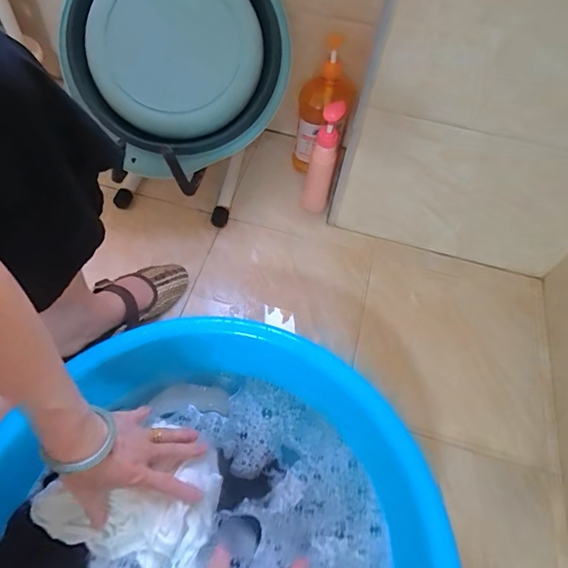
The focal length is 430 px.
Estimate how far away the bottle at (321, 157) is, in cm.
80.2
